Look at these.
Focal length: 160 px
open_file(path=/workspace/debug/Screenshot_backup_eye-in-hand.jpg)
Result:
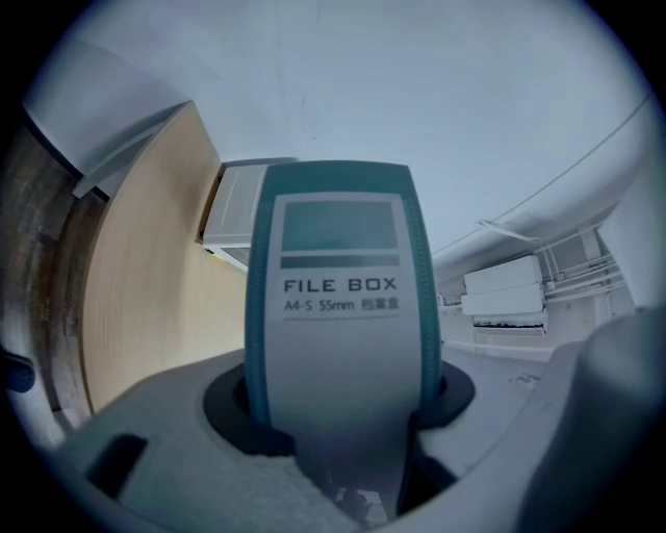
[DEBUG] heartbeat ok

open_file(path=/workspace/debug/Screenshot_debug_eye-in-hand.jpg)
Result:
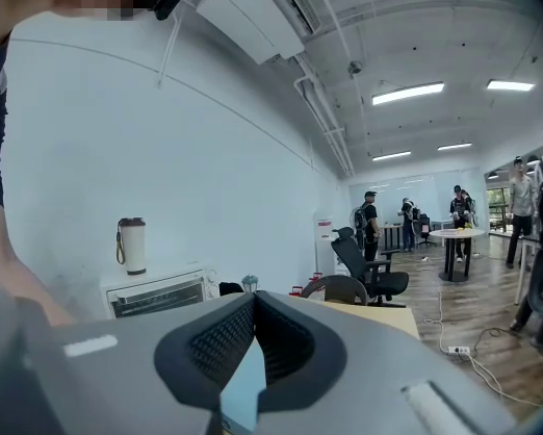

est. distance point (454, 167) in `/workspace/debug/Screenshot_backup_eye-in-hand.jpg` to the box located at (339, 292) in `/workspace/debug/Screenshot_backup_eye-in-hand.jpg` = 664 millimeters
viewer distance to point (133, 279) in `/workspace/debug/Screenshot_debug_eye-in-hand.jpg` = 365 millimeters
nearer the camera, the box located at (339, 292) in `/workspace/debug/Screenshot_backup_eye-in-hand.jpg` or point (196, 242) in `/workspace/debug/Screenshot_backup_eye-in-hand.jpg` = the box located at (339, 292) in `/workspace/debug/Screenshot_backup_eye-in-hand.jpg`
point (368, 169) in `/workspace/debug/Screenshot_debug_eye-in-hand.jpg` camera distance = 5027 millimeters
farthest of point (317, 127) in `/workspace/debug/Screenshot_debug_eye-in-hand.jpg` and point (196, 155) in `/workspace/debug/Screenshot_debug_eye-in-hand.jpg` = point (317, 127) in `/workspace/debug/Screenshot_debug_eye-in-hand.jpg`
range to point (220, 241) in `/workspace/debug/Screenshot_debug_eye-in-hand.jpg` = 987 millimeters
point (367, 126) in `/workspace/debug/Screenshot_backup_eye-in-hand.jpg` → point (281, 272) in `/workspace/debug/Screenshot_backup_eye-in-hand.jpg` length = 460 millimeters
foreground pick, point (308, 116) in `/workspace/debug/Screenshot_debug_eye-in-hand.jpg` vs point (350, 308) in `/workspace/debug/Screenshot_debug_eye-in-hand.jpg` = point (350, 308) in `/workspace/debug/Screenshot_debug_eye-in-hand.jpg`
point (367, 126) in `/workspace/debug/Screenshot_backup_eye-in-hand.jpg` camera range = 326 millimeters
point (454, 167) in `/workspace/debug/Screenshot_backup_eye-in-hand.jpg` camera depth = 429 millimeters
